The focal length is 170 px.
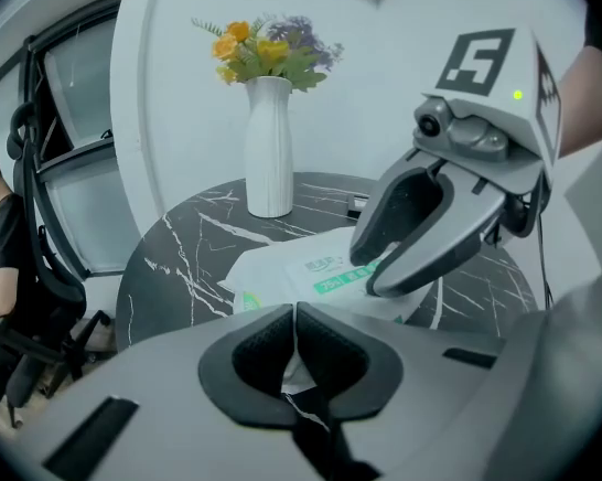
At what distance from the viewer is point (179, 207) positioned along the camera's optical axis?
33.4 centimetres

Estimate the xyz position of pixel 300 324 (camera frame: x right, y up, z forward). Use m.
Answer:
(0.000, -0.054, 0.100)

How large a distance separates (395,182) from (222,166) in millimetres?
613

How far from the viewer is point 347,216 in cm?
33.3

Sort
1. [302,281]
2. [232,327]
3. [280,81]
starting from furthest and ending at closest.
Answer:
[280,81] → [302,281] → [232,327]

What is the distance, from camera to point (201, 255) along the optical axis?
211 mm

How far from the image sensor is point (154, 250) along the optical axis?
0.674 feet

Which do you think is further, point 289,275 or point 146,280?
point 146,280

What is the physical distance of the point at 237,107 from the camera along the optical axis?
45.6 cm

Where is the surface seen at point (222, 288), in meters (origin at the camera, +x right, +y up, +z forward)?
(-0.086, -0.054, 0.171)

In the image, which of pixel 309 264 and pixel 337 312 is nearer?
pixel 337 312

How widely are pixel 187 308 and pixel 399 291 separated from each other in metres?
0.185

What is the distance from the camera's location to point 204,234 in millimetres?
253

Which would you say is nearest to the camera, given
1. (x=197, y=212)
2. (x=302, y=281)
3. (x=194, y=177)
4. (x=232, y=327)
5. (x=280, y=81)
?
(x=232, y=327)

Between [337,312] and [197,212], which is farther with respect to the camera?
[197,212]

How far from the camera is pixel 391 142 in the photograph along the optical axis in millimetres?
639

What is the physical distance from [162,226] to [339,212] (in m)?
0.362

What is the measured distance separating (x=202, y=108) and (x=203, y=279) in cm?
59.4

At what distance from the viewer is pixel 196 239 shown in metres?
0.238

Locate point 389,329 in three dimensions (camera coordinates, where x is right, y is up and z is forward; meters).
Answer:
(0.041, -0.042, 0.069)

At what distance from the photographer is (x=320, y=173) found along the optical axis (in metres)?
0.660

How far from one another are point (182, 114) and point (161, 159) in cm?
18.0

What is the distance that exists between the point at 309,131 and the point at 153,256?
0.663 meters
